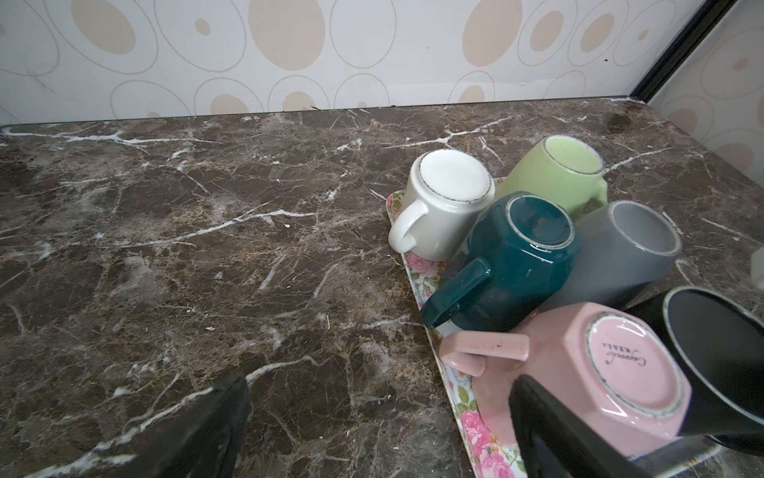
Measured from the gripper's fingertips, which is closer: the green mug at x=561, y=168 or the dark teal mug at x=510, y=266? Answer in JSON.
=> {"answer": "dark teal mug"}
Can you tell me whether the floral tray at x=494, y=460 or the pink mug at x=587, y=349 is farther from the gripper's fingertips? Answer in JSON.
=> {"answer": "floral tray"}
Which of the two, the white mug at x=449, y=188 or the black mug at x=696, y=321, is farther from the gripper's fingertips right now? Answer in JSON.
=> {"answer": "black mug"}
